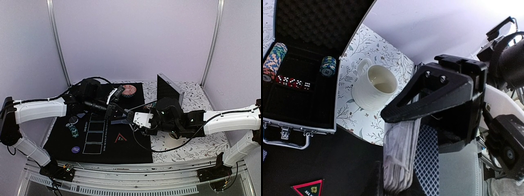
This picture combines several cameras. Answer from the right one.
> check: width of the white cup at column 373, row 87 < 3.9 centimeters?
No.
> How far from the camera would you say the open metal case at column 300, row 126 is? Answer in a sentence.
The camera sees the open metal case at column 300, row 126 at a depth of 21.1 centimeters.
